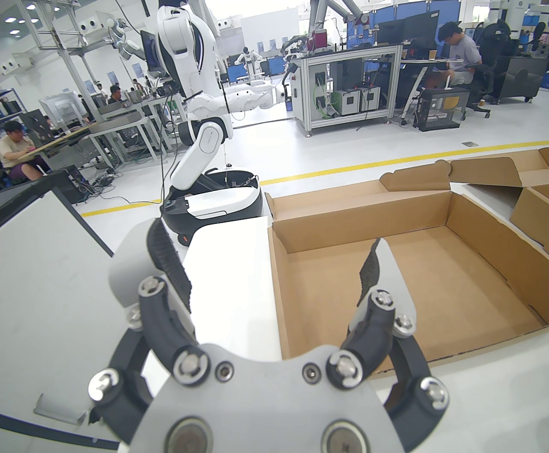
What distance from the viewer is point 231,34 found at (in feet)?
13.106

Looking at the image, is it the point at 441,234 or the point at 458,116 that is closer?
the point at 441,234

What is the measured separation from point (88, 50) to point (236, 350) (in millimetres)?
5027

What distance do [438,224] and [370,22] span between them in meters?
3.888

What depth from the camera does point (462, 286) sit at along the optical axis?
265 millimetres

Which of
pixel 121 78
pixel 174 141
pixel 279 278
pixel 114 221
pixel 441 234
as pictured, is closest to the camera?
pixel 279 278

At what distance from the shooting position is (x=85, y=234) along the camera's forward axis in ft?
1.489

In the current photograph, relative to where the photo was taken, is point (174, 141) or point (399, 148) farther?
point (174, 141)

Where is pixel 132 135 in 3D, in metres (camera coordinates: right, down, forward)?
(-2.515, -1.745, 3.703)

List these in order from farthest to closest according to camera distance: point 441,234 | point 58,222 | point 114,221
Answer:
1. point 114,221
2. point 58,222
3. point 441,234

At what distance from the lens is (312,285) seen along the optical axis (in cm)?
31.2

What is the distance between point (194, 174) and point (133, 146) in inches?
128.60

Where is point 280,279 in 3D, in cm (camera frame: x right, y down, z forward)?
(1.7, 6.4, 26.0)

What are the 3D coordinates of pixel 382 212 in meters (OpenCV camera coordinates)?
(0.198, -0.029, 0.346)

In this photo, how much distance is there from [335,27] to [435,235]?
431.1cm

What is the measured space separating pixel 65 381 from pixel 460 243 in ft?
2.248

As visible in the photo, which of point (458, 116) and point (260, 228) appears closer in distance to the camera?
point (260, 228)

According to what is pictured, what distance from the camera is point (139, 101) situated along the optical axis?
10.526ft

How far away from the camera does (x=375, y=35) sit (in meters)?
2.608

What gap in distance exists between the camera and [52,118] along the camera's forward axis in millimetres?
2770

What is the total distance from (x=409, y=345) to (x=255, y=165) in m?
2.505

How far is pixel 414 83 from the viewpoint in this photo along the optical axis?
2.513 meters

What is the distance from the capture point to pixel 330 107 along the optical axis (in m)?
2.814
